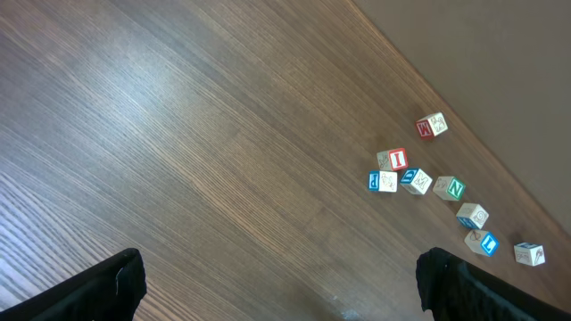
Estimate the camera's range to the top cube near (431, 125).
18.1 inches

gripper to the top cube near (431, 125): go left or go right?
Right

In the direction the gripper is pointing, how far off is the green-faced cube near (449, 188)?
12.8 inches

